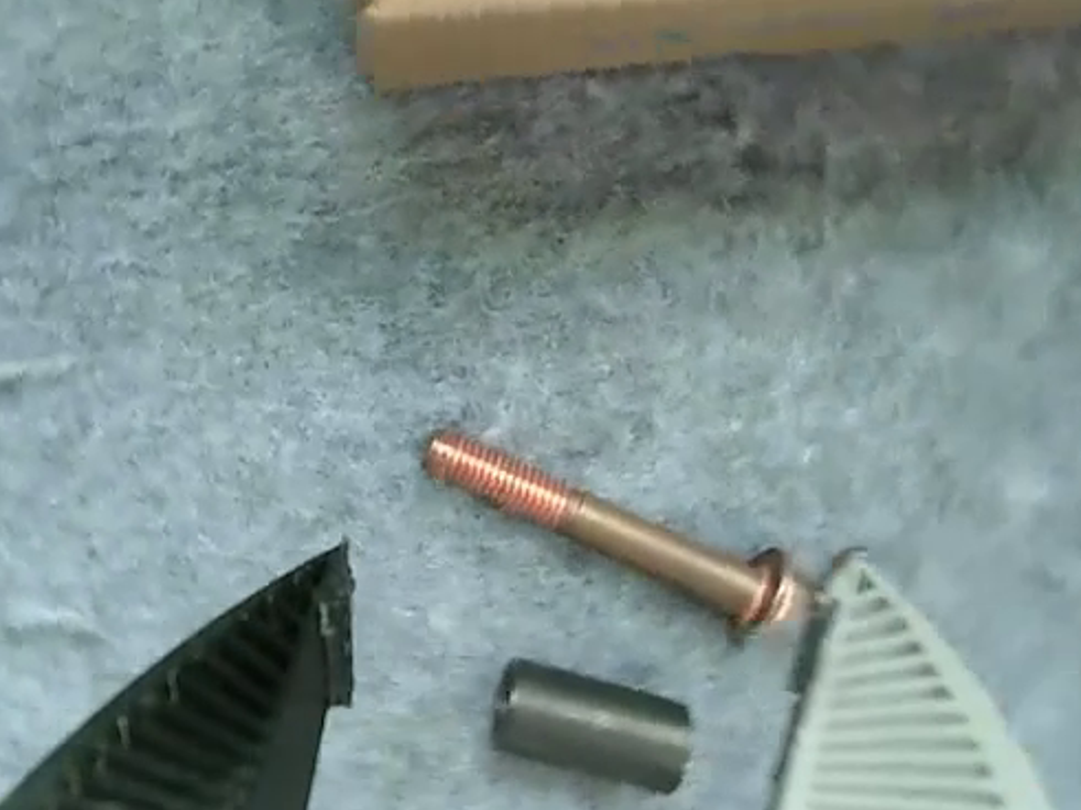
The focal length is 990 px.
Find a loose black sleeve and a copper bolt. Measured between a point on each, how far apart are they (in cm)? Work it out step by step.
Loose black sleeve: pixel (591, 725), depth ≈ 17.8 cm
Copper bolt: pixel (608, 529), depth ≈ 18.1 cm
Gap in the image plane ≈ 3.5 cm
Depth gap = 18.1 - 17.8 = 0.3 cm
Distance = √(gap in the image plane² + depth gap²) = √(3.5² + 0.3²) = 3.5 cm
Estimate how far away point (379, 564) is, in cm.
19.1
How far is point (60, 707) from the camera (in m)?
0.196
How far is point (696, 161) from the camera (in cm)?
17.7
